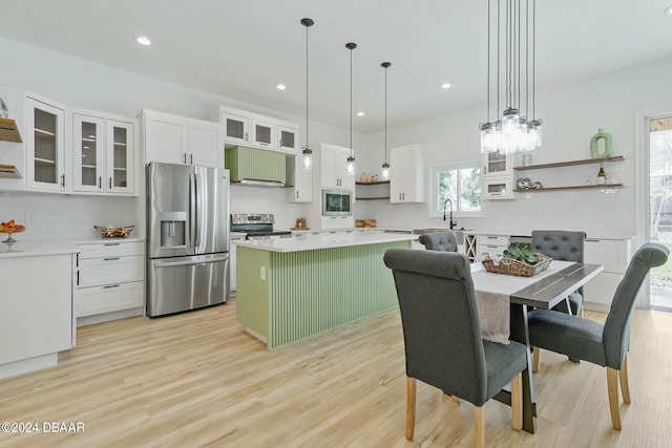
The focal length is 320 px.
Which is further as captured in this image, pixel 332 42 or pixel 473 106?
pixel 473 106

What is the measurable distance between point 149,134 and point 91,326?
2231mm

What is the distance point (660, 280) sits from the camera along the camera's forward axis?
404cm

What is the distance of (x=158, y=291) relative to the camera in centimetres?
371

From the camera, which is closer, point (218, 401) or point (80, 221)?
point (218, 401)

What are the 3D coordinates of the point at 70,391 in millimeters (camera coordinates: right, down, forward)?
(-1797, 1139, 2176)

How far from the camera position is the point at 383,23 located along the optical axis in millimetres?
3053

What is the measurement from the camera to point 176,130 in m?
4.01

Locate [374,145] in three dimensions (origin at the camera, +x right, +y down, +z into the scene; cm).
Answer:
(85, -175, 712)

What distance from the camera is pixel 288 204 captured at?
5.79 m

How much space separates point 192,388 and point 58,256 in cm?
153

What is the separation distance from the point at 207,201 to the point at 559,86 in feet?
16.7

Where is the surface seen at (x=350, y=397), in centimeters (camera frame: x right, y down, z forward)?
(9, 114, 212)

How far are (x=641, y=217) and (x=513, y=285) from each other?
11.3 feet

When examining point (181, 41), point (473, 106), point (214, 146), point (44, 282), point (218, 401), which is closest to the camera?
point (218, 401)

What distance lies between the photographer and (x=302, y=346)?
114 inches

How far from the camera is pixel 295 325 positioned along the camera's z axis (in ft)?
9.78

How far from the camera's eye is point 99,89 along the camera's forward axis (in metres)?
3.88

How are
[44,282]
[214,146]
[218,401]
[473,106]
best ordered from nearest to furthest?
1. [218,401]
2. [44,282]
3. [214,146]
4. [473,106]

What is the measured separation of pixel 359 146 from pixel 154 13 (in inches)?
186

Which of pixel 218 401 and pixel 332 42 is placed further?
pixel 332 42

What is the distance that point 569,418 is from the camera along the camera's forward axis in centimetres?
187

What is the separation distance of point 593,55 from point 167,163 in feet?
16.7
